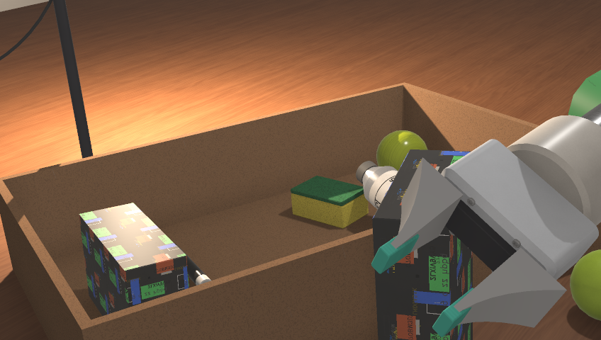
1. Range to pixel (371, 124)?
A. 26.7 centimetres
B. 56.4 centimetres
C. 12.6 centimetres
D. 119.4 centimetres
D.
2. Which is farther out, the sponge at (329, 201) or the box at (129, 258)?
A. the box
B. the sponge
B.
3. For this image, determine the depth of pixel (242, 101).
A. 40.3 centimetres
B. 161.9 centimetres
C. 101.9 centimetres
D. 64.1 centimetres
B.
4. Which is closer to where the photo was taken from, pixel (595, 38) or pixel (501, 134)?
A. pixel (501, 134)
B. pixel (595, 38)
A.
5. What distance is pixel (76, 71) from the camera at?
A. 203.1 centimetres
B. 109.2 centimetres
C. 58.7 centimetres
B.
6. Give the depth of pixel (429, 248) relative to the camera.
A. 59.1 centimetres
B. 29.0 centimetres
A.
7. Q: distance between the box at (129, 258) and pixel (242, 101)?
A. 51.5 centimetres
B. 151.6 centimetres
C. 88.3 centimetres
C.
